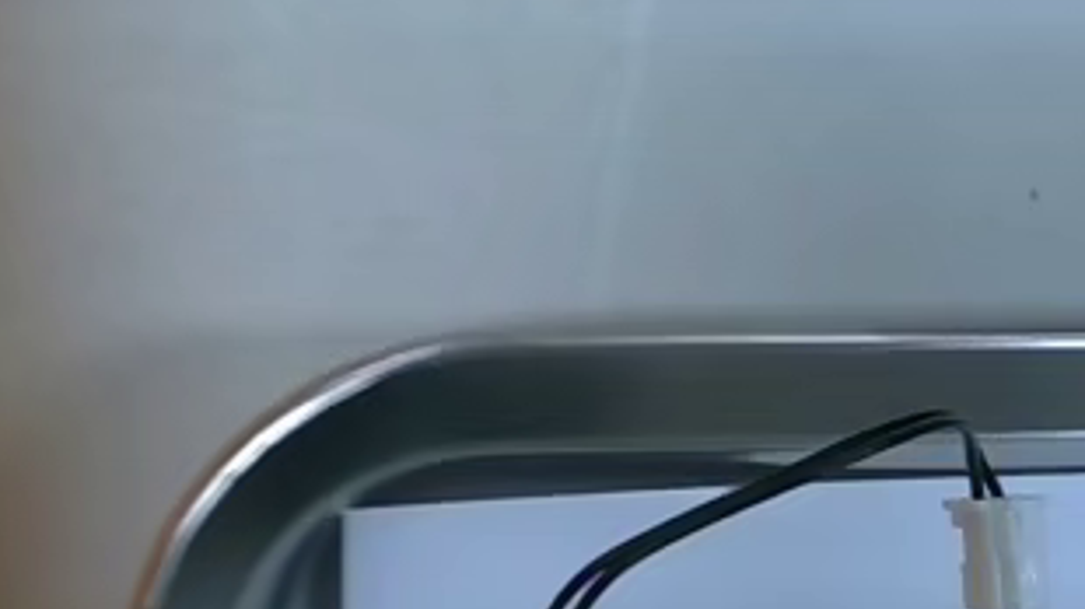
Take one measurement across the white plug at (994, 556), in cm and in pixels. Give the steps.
True size ≈ 1.0 cm
Endpoints: (964, 556), (1044, 556)
Size in the image = 1044 - 964 = 80 px
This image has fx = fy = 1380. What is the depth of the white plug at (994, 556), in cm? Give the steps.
Depth = focal length · true size / size in the image = 1380 · 1.0 / 80 = 17.2 cm
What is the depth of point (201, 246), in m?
0.164
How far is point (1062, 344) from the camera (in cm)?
13.9
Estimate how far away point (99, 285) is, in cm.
16.5
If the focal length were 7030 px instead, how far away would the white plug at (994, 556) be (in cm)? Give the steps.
Depth = focal length · true size / size in the image = 7030 · 1.0 / 80 = 87.9 cm
